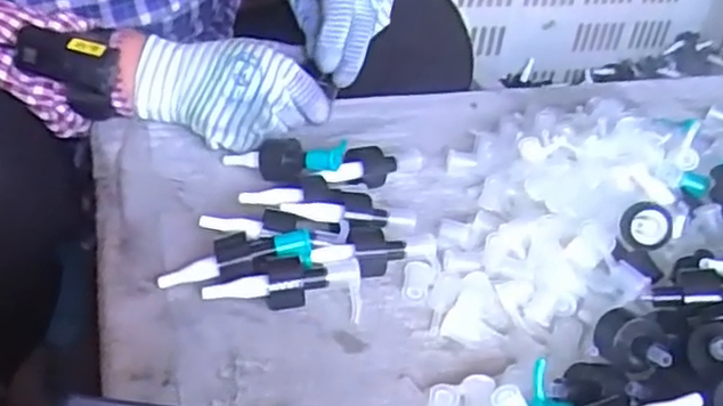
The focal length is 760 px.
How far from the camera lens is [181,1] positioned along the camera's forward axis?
647 mm

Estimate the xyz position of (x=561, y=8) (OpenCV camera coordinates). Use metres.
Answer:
(0.285, -0.277, 1.085)

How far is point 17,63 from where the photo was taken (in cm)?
52.9

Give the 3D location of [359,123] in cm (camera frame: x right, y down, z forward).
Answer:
(-0.1, -6.3, 60.8)

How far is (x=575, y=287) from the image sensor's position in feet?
1.49

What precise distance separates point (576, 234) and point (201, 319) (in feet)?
0.76

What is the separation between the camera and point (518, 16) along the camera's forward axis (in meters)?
1.08

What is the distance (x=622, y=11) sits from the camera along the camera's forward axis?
1112 millimetres

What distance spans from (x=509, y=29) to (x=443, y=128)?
0.54 metres

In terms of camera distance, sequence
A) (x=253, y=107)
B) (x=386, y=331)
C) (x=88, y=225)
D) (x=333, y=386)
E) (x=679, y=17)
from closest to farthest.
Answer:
(x=333, y=386)
(x=386, y=331)
(x=253, y=107)
(x=88, y=225)
(x=679, y=17)

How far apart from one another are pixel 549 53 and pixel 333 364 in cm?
84.0

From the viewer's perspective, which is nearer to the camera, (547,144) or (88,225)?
(547,144)

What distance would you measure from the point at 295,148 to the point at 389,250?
0.11 m

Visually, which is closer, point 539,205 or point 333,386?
point 333,386

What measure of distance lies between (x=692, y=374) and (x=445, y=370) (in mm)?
125

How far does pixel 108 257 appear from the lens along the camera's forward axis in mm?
459

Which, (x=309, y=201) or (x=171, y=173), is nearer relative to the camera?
(x=309, y=201)

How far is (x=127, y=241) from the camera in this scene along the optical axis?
475mm

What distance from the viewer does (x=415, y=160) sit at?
0.56m

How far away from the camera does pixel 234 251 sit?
0.44 metres

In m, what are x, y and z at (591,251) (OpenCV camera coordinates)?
(0.140, 0.029, 0.463)

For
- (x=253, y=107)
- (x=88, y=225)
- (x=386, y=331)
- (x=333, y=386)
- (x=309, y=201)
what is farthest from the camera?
(x=88, y=225)

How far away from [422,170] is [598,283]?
16.0 cm
